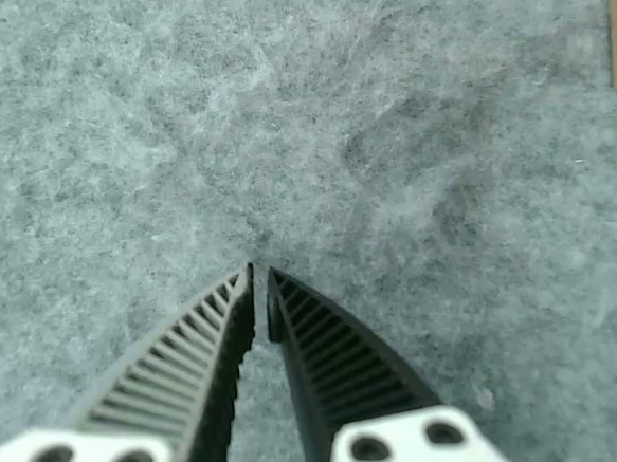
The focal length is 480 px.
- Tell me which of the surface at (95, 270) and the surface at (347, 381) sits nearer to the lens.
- the surface at (347, 381)
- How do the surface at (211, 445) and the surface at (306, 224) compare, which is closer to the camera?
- the surface at (211, 445)
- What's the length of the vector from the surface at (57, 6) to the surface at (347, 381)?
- 16 cm
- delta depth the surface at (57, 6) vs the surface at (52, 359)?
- 2 cm
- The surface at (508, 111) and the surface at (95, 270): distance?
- 14 cm
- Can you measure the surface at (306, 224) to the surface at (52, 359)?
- 8 cm
